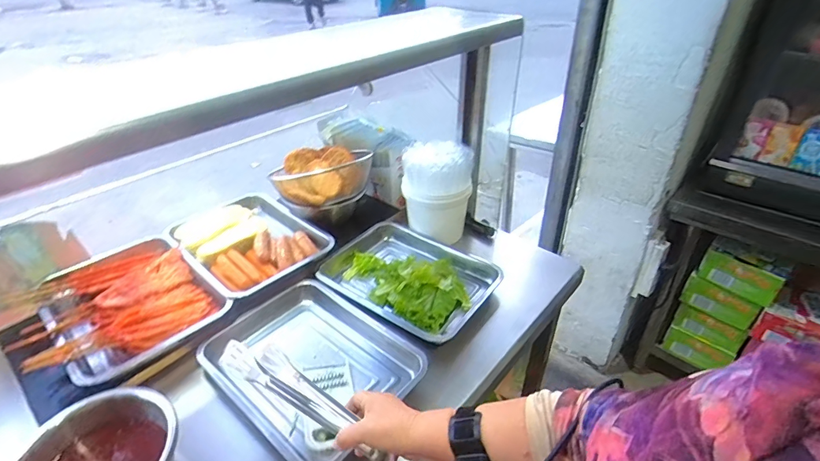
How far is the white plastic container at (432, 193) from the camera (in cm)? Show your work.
Edge pixels: (441, 140), (441, 243)
Actual size ≈ 24.5 cm
Apparent size = 243 - 140 = 103 px
Focal length ≈ 420 px
Distance = focal length * actual size / apparent size = 420 * 24.5 / 103 = 99.9 cm
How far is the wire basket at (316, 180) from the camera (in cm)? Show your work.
Edge pixels: (268, 179), (372, 155)
Actual size ≈ 26.2 cm
Apparent size = sqrt((372 - 268)^2 + (179 - 155)^2) = 107 px
Distance = focal length * actual size / apparent size = 420 * 26.2 / 107 = 102.8 cm
